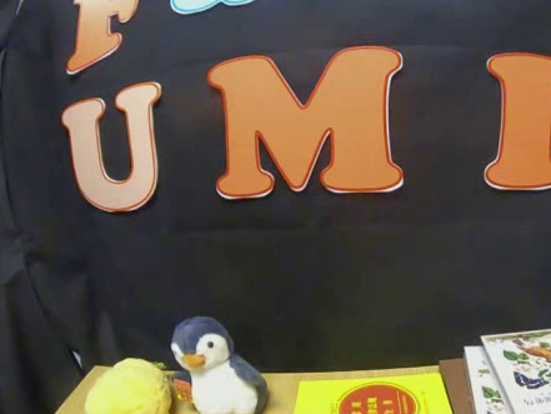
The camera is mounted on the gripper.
Question: Check which of the point at (534, 377) and the point at (129, 364) is farther from the camera.
Answer: the point at (129, 364)

Question: Check which of the point at (290, 144) and the penguin toy at (216, 379) is farther from the camera.
Answer: the point at (290, 144)

Question: Check which of the point at (219, 340) and the point at (255, 322) is farther from the camera.
Answer: the point at (255, 322)

Question: Tell me how far it is between the point at (405, 340) and the penguin toy at (216, 379). No need to be exact. Spell it out.
Answer: forty-three centimetres

Question: Please report the distance between the lens and the point at (405, 340). No need to be exact. Spell it out.
Answer: eighty-one centimetres

Question: From this vantage point, how far off is the point at (390, 178)? No need to be exact. Spell it out.
Answer: seventy-seven centimetres

